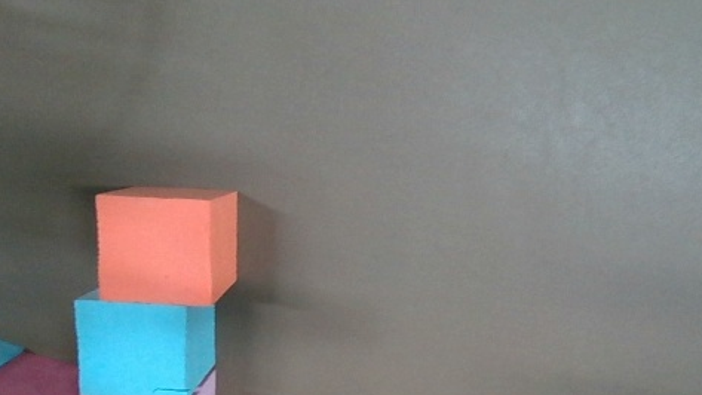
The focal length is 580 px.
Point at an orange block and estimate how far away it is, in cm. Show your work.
Location: (166, 239)
Opposite edges: (98, 246), (236, 246)
Span in pixels = 236 - 98 = 138 px
Real span ≈ 7.7 cm
Depth = focal length · real span / span in pixels = 580 · 7.7 / 138 = 32.4 cm
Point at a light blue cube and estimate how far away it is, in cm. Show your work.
Location: (143, 351)
Opposite edges: (79, 344), (214, 350)
Span in pixels = √((214 - 79)² + (350 - 344)²) = 135 px
Real span ≈ 7.9 cm
Depth = focal length · real span / span in pixels = 580 · 7.9 / 135 = 33.9 cm
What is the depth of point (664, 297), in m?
0.40
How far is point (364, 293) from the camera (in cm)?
38.7
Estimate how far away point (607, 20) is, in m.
0.36
